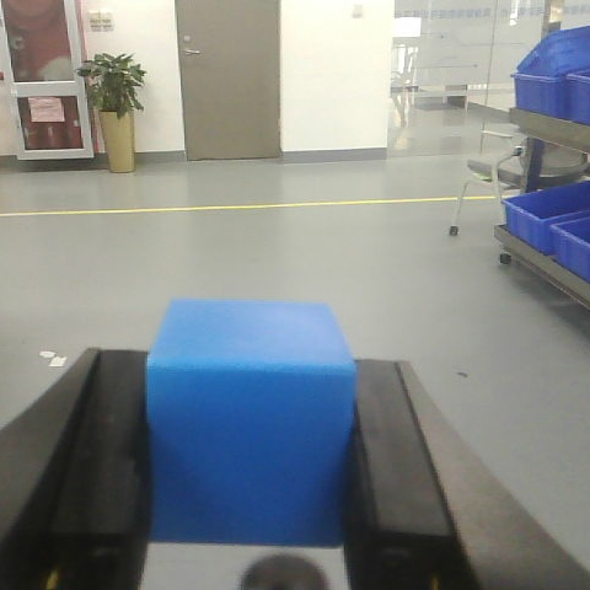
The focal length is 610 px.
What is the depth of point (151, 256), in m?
3.172
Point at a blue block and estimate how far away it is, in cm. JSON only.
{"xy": [251, 380], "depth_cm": 9.2}
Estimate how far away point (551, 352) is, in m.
2.099
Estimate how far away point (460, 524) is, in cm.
7.3
